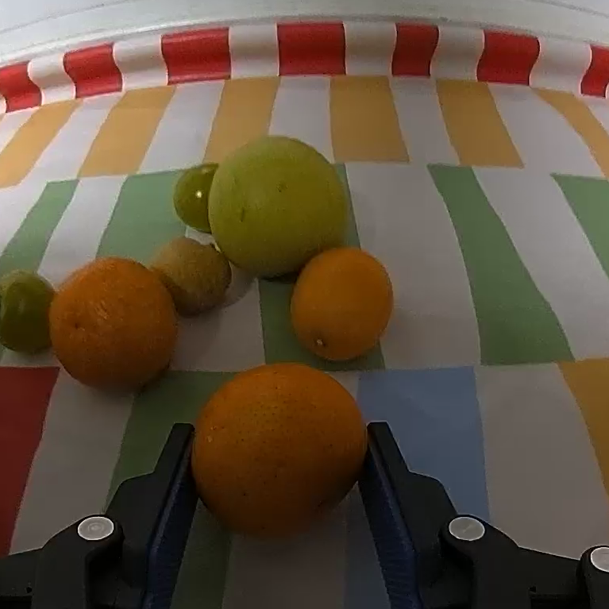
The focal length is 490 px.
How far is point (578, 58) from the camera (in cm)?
26.4
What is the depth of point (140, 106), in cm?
28.6
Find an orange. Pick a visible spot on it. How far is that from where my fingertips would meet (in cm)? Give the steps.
Where the fingertips would meet: at (282, 439), depth: about 12.9 cm
Orange: at (279, 440), depth: about 9.5 cm
Forward = object depth - fingertip depth = 9.5 - 12.9 = -3.4 cm
Right of the fingertips: about -0.1 cm
Down from the fingertips: about -1.0 cm
Distance = sqrt(forward^2 + right^2 + down^2) = sqrt((-3.4)^2 + (-0.1)^2 + (-1.0)^2) = 3.5 cm
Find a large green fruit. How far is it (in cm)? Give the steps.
Position in the image: (279, 203)
Edges: (215, 239), (334, 170)
Apparent size = sqrt((334 - 215)^2 + (239 - 170)^2) = 138 px
True size: about 4.6 cm
Distance from the camera = focal length * true size / apparent size = 490 * 4.6 / 138 = 16.3 cm
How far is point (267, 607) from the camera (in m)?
0.107
